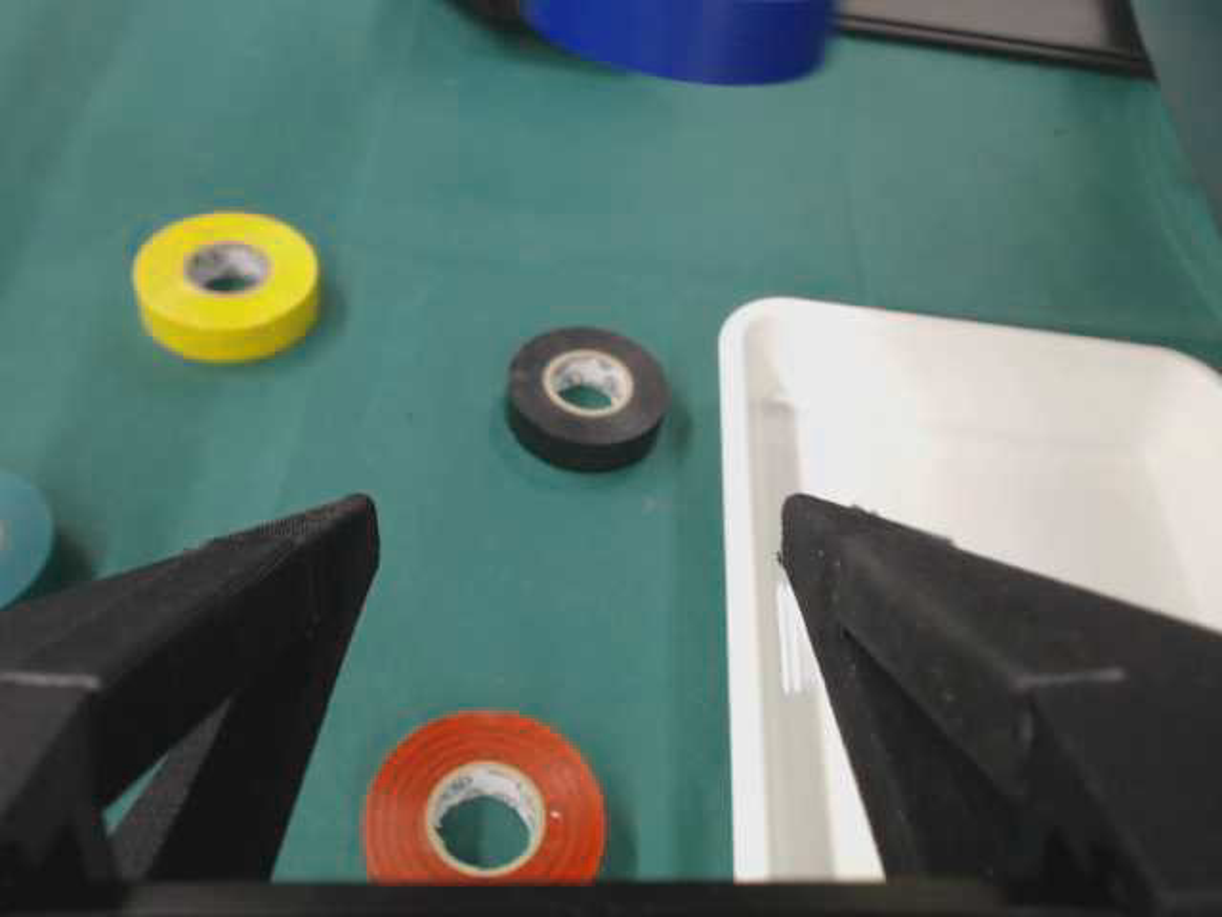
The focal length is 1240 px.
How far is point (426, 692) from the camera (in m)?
0.412
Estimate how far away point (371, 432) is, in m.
0.484
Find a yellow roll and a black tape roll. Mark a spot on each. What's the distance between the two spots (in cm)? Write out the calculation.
Yellow roll: at (226, 281), depth ≈ 51.7 cm
Black tape roll: at (575, 438), depth ≈ 47.2 cm
Offset in the image plane ≈ 16.1 cm
Depth offset = 51.7 - 47.2 = 4.5 cm
Distance = √(offset in the image plane² + depth offset²) = √(16.1² + 4.5²) = 16.7 cm
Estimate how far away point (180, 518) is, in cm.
44.5
